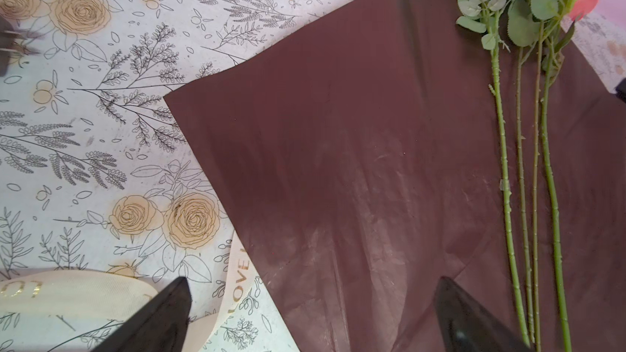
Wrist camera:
Q1. On the image's horizontal axis, does the cream ribbon seen at <64, 296> fall left or right of the paper seen at <353, 145>? Answer in JSON.
A1. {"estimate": "left"}

Q2. Looking at this image, is the cream ribbon seen at <64, 296> placed to the right or the left of the flowers seen at <503, 145>? Answer in JSON.
A2. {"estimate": "left"}

Q3. With respect to the picture, does the cream ribbon seen at <64, 296> head down or up to reach the flowers seen at <503, 145>? Answer in JSON.
A3. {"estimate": "up"}

Q4. Direction in the image for moving the paper seen at <353, 145> to the cream ribbon seen at <64, 296>? Answer up or down. Answer in JSON.
A4. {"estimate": "down"}

Q5. depth check: moving the cream ribbon seen at <64, 296> to the flowers seen at <503, 145>, does it go closer to the camera or farther from it? Answer in JSON.
A5. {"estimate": "farther"}

